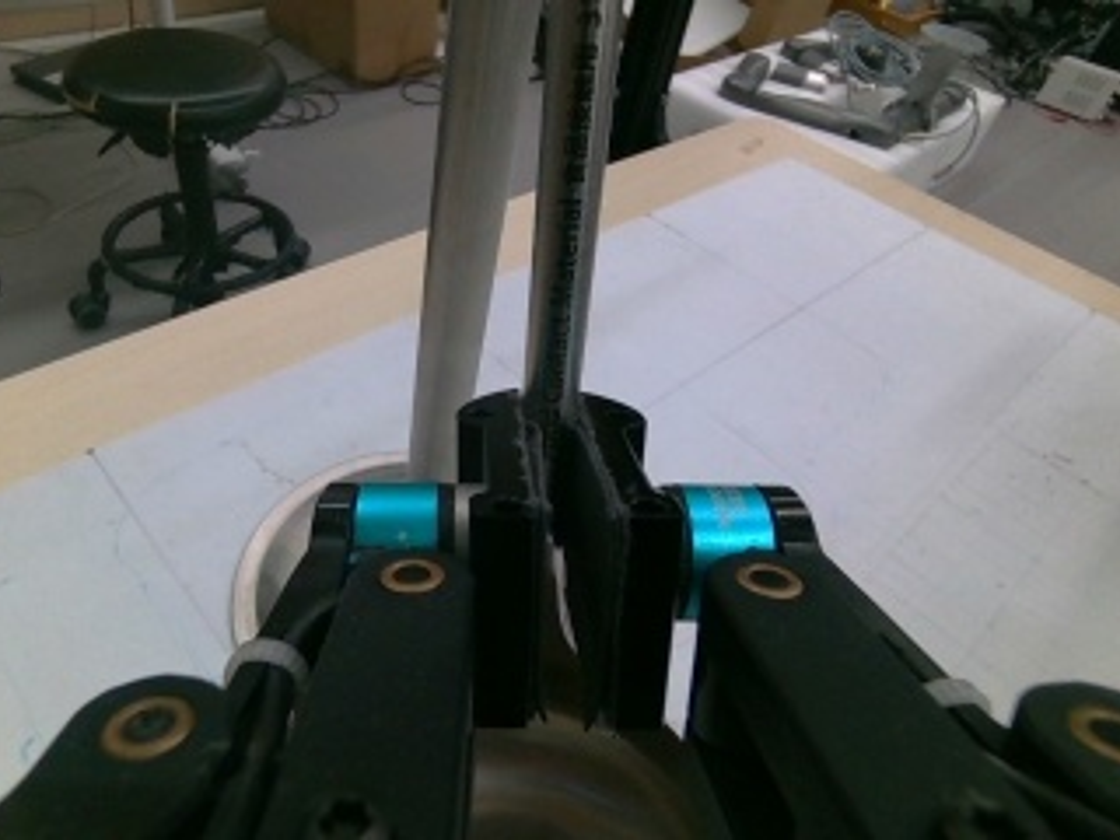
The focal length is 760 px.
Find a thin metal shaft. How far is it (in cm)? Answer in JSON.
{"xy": [488, 78], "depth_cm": 15.7}
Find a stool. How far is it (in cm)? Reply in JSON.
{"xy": [176, 85], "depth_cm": 106.9}
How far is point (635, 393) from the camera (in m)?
0.415
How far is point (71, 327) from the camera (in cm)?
136.4
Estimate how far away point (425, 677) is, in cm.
5.8
